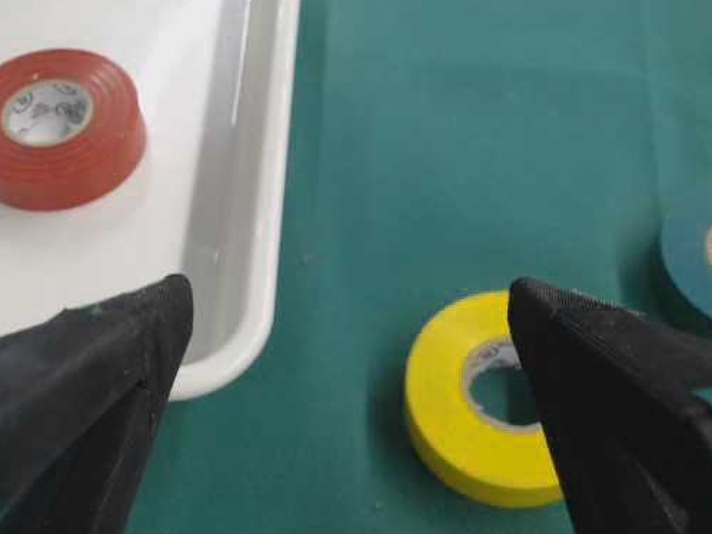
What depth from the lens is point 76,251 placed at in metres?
0.359

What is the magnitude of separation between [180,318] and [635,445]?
80 mm

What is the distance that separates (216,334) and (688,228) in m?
0.185

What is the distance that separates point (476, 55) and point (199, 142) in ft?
0.449

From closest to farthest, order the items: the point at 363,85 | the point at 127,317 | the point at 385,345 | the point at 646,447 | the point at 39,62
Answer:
1. the point at 646,447
2. the point at 127,317
3. the point at 385,345
4. the point at 39,62
5. the point at 363,85

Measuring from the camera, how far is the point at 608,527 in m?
0.127

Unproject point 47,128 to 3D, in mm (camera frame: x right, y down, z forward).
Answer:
(-133, -60, 388)

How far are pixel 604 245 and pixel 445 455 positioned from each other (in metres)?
0.123

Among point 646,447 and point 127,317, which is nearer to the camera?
point 646,447

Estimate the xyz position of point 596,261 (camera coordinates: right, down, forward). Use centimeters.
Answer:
(9.6, -0.2, 36.4)

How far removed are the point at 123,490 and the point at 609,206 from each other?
28.9 centimetres

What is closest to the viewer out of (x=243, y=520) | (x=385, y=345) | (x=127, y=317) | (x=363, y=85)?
(x=127, y=317)

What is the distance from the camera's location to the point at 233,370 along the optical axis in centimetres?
28.9

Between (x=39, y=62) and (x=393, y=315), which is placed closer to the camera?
(x=393, y=315)

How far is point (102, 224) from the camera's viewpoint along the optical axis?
366 mm

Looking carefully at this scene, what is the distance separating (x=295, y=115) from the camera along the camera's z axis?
1.322ft

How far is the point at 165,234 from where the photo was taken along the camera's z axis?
0.364 m

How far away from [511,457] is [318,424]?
0.227 feet

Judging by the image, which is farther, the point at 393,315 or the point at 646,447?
the point at 393,315

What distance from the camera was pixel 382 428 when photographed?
0.323 m

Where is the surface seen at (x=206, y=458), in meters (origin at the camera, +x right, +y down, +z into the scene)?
(-0.052, 0.066, 0.315)

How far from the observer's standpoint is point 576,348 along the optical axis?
0.132 meters

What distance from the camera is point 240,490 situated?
0.309 m
